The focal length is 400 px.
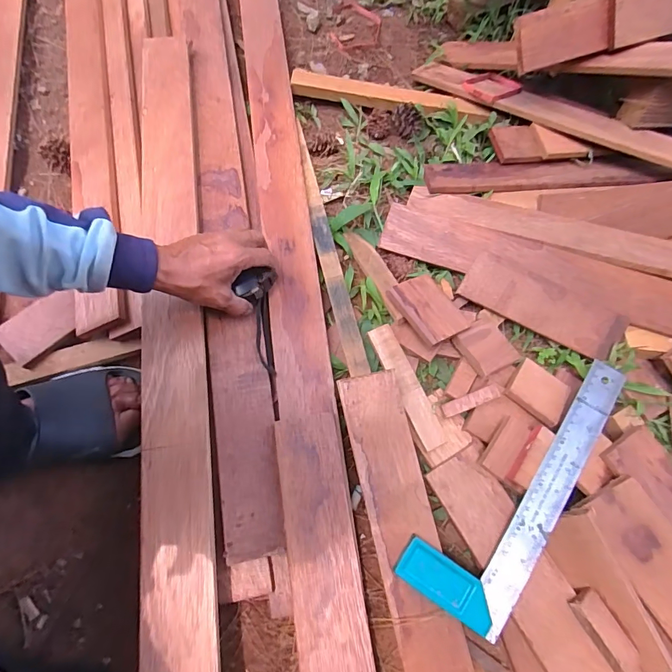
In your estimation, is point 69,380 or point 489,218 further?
point 489,218

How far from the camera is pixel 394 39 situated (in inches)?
28.24

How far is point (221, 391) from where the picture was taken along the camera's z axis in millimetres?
451

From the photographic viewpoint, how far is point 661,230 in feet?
1.81

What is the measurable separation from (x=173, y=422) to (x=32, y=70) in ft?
2.13

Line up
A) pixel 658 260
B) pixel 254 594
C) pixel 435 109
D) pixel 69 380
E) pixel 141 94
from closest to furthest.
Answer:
1. pixel 254 594
2. pixel 69 380
3. pixel 658 260
4. pixel 141 94
5. pixel 435 109

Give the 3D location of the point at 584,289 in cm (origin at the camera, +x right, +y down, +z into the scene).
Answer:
(31.1, -5.9, 50.5)

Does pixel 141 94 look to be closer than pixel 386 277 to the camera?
No

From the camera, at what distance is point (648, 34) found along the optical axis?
1.798 feet

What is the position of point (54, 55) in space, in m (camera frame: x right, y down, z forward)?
(-0.456, -0.454, 0.653)

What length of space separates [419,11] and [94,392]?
85.4cm

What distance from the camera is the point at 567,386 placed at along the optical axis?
47.7 cm

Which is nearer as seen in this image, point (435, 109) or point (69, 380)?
point (69, 380)

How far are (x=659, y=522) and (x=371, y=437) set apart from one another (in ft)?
0.94

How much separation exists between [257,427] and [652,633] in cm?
42.3

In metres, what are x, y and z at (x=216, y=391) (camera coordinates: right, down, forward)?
(-0.133, 0.062, 0.450)

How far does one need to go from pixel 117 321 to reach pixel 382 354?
0.31 metres

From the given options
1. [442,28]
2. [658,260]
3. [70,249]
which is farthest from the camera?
[442,28]

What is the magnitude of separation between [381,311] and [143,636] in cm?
40.7

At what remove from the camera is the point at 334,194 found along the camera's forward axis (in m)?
0.59

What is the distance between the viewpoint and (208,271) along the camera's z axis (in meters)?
0.41

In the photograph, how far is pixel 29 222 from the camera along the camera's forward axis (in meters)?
0.31

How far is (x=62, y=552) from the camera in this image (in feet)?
1.42
